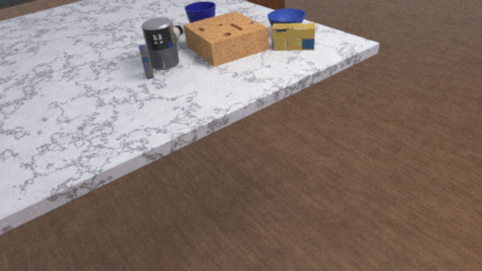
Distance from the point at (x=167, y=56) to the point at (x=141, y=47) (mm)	75 mm
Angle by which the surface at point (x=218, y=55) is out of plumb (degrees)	0°
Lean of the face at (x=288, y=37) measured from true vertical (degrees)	0°
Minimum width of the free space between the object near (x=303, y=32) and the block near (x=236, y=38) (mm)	10 mm
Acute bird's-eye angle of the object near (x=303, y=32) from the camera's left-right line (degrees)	10°
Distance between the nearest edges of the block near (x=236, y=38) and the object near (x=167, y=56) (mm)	55 mm
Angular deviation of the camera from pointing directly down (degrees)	55°
